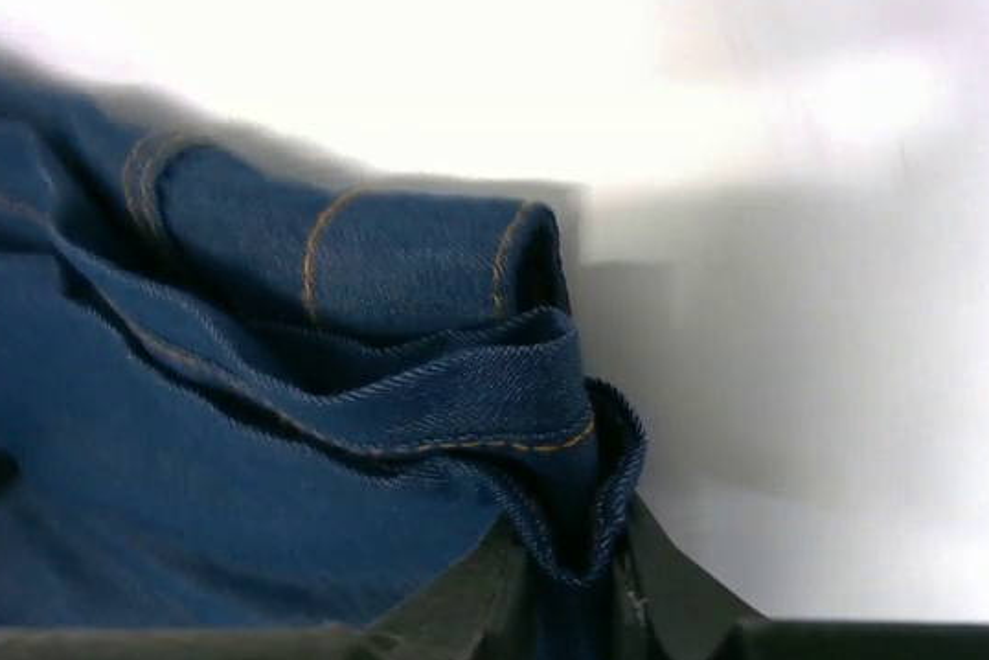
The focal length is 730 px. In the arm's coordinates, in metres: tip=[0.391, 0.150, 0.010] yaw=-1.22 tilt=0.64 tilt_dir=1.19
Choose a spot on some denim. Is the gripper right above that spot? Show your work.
Denim: at (315, 322)
Going straight down, the gripper lands at: (584, 469)
Error right in the picture ≈ -0.052 m
Error up in the picture ≈ 0.032 m
Picture right, in the arm's axes = (cos(yaw), sin(yaw)) = (cos(-1.22), sin(-1.22)) = (0.344, -0.939)
Picture up, in the arm's axes = (-sin(yaw), cos(yaw)) = (0.939, 0.344)
Move = error right * picture right + error up * picture up = -0.052 * (0.344, -0.939) + 0.032 * (0.939, 0.344) = (0.012, 0.060) m
Goal = tip + move = (0.391, 0.150) + (0.012, 0.060) = (0.403, 0.210) m
Distance to move = sqrt(0.012^2 + 0.060^2) = 0.061 m
Lined up (within 0.02 m)? 0.061 >= 0.02, so no
